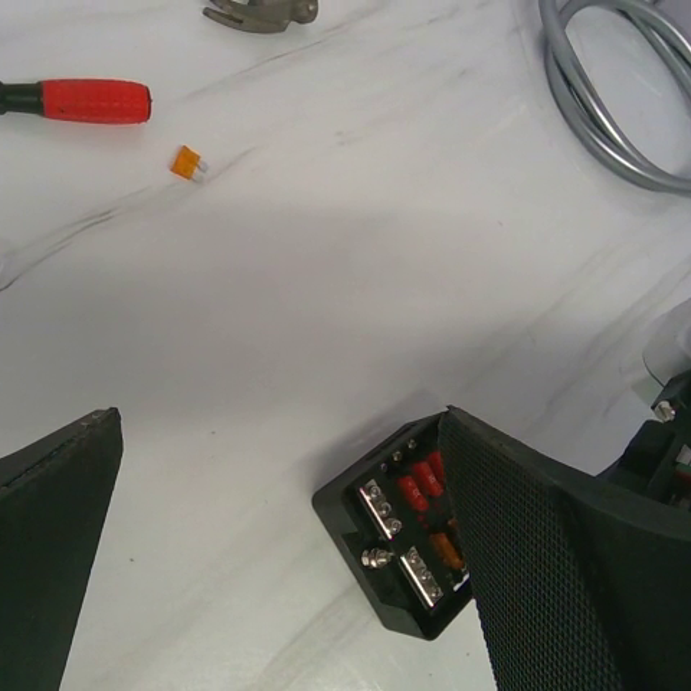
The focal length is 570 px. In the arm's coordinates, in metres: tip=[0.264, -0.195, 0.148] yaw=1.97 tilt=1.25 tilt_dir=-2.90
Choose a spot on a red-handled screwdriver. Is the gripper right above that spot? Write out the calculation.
Red-handled screwdriver: at (101, 101)
Spot straight below the gripper: (143, 472)
Gap right in the picture ≈ -0.040 m
Gap up in the picture ≈ 0.188 m
Picture right, in the arm's axes = (cos(yaw), sin(yaw)) = (cos(1.97), sin(1.97)) = (-0.389, 0.921)
Picture up, in the arm's axes = (-sin(yaw), cos(yaw)) = (-0.921, -0.389)
Move = gap right × picture right + gap up × picture up = -0.040 × (-0.389, 0.921) + 0.188 × (-0.921, -0.389) = (-0.158, -0.110) m
Goal = tip + move = (0.264, -0.195) + (-0.158, -0.110) = (0.106, -0.305) m
Distance to move = √((-0.158)² + (-0.110)²) = 0.193 m
Lined up (within 0.02 m)? 0.193 ≥ 0.02, so no
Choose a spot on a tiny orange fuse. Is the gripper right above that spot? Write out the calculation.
Tiny orange fuse: at (187, 164)
Spot straight below the gripper: (143, 472)
Gap right in the picture ≈ 0.012 m
Gap up in the picture ≈ 0.174 m
Picture right, in the arm's axes = (cos(yaw), sin(yaw)) = (cos(1.97), sin(1.97)) = (-0.389, 0.921)
Picture up, in the arm's axes = (-sin(yaw), cos(yaw)) = (-0.921, -0.389)
Move = gap right × picture right + gap up × picture up = 0.012 × (-0.389, 0.921) + 0.174 × (-0.921, -0.389) = (-0.165, -0.057) m
Goal = tip + move = (0.264, -0.195) + (-0.165, -0.057) = (0.099, -0.252) m
Distance to move = √((-0.165)² + (-0.057)²) = 0.175 m
Lined up (within 0.02 m)? 0.175 ≥ 0.02, so no
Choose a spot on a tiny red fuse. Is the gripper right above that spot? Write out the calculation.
Tiny red fuse: at (421, 471)
Spot straight below the gripper: (143, 472)
Gap right in the picture ≈ 0.138 m
Gap up in the picture ≈ 0.003 m
Picture right, in the arm's axes = (cos(yaw), sin(yaw)) = (cos(1.97), sin(1.97)) = (-0.389, 0.921)
Picture up, in the arm's axes = (-sin(yaw), cos(yaw)) = (-0.921, -0.389)
Move = gap right × picture right + gap up × picture up = 0.138 × (-0.389, 0.921) + 0.003 × (-0.921, -0.389) = (-0.056, 0.126) m
Goal = tip + move = (0.264, -0.195) + (-0.056, 0.126) = (0.208, -0.069) m
Distance to move = √((-0.056)² + 0.126²) = 0.138 m
Lined up (within 0.02 m)? 0.138 ≥ 0.02, so no
